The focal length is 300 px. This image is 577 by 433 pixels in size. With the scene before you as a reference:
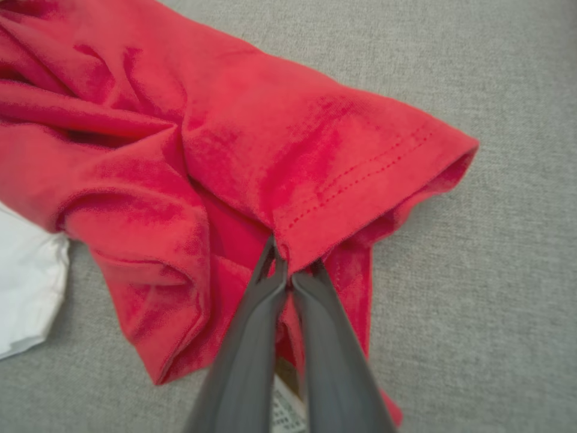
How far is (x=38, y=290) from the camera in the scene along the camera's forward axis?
115 mm

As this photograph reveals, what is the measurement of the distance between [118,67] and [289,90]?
7.3 centimetres

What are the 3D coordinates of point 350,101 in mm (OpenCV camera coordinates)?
(20, -37, 95)

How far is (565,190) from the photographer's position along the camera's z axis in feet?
0.385

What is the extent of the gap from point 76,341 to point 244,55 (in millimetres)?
131

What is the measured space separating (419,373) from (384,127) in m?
0.080

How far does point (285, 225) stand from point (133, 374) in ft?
0.268

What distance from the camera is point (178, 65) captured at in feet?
0.376

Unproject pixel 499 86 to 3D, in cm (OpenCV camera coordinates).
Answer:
(10.2, -6.3, 14.4)

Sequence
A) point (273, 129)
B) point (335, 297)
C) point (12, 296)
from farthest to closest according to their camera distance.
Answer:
point (12, 296) → point (273, 129) → point (335, 297)

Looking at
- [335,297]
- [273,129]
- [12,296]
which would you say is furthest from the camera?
[12,296]

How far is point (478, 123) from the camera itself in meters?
0.134

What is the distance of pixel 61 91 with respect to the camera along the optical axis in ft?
0.379

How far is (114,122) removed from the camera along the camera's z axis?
109 mm

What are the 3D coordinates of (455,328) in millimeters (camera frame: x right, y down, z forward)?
(56, 38, 101)

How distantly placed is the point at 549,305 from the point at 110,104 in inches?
7.05

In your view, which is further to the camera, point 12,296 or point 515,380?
point 12,296

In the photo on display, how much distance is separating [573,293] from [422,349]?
0.187ft

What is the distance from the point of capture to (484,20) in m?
0.170

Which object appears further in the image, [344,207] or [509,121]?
[509,121]

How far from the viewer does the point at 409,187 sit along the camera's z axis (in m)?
0.087

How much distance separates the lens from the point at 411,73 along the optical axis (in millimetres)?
152

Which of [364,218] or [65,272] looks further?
[65,272]
